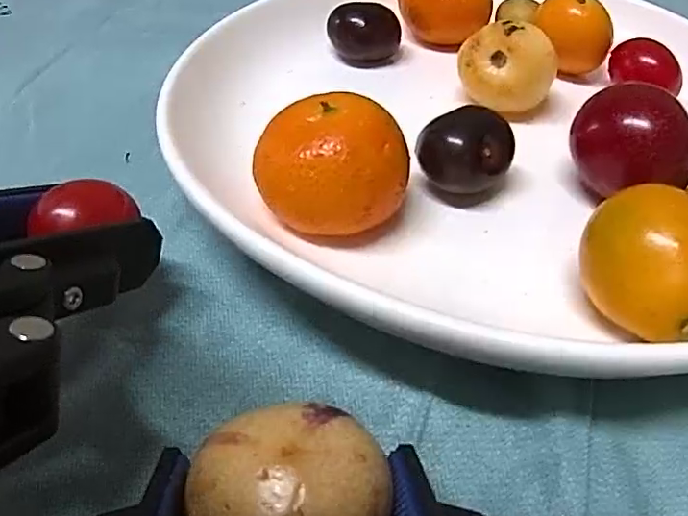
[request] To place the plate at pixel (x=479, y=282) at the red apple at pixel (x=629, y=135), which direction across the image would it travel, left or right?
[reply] Right.
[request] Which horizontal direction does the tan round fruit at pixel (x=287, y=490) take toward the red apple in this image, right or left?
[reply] Right.
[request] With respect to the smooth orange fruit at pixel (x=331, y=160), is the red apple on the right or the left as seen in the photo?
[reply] Right.
